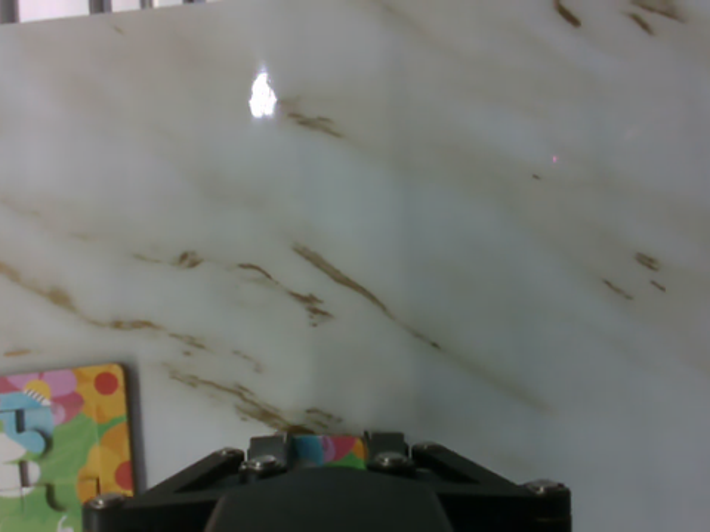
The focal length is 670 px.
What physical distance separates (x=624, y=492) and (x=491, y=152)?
0.475 feet

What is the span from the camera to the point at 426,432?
268 millimetres

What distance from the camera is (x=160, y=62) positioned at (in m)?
0.28

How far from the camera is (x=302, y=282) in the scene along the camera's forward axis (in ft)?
0.89

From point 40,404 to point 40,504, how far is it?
0.126 feet

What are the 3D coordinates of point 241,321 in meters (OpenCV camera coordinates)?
(-0.046, 0.023, 0.270)

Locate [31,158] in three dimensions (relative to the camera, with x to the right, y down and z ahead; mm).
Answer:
(-134, -44, 274)

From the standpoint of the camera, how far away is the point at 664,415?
0.27 metres

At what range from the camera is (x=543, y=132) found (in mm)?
278

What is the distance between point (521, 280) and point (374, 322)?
2.44 inches

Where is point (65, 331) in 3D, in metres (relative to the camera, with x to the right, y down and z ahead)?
(-0.117, 0.027, 0.268)

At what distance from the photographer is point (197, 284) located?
0.889 feet

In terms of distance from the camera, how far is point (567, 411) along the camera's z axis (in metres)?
0.27

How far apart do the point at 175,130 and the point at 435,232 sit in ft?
0.38

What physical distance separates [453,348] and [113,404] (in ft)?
0.45

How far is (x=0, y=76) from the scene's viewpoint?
27.6 centimetres

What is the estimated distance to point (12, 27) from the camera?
0.28 m

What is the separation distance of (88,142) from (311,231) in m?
0.10
